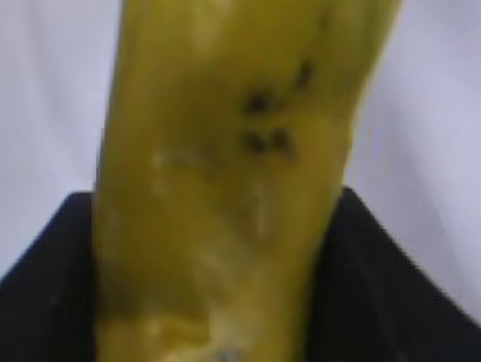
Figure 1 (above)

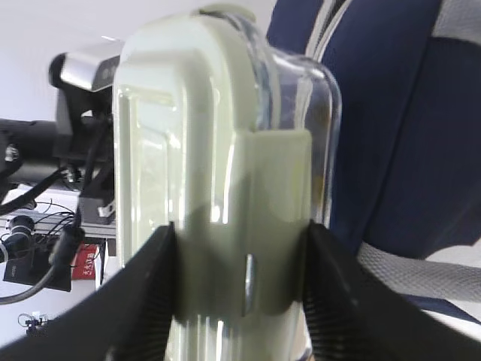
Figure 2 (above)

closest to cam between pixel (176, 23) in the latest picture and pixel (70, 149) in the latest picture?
Pixel (176, 23) in the latest picture.
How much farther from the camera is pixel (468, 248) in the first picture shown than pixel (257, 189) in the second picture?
11.2 cm.
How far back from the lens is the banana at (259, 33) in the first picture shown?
Approximately 8.5 cm.
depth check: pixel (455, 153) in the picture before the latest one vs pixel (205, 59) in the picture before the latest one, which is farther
Pixel (455, 153) in the picture before the latest one.
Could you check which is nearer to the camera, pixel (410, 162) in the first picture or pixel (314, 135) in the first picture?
Pixel (314, 135) in the first picture.
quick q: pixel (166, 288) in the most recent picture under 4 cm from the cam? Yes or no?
No.
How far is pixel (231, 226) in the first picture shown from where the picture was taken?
Approximately 9.4 cm.
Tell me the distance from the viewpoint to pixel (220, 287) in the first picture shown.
Approximately 9.7 cm.
